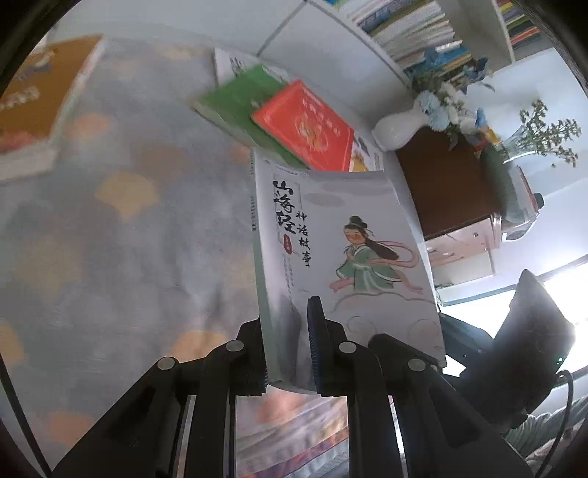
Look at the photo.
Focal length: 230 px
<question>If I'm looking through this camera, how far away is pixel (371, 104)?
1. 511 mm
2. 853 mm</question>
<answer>1.</answer>
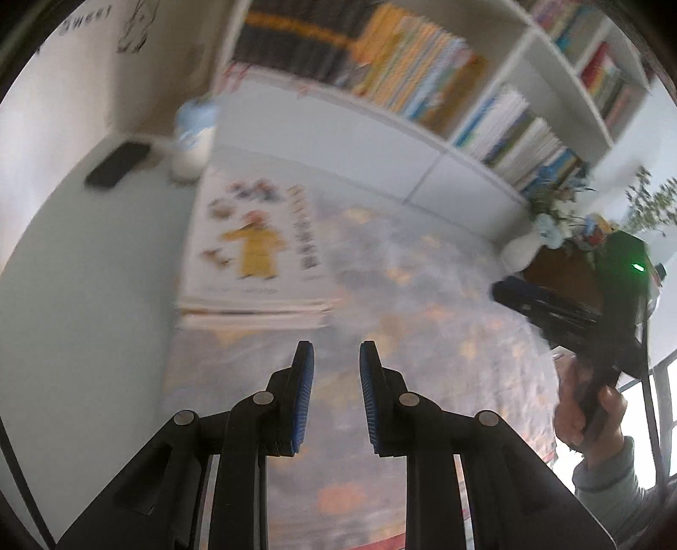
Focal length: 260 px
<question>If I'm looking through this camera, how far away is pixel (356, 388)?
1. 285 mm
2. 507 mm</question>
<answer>1.</answer>
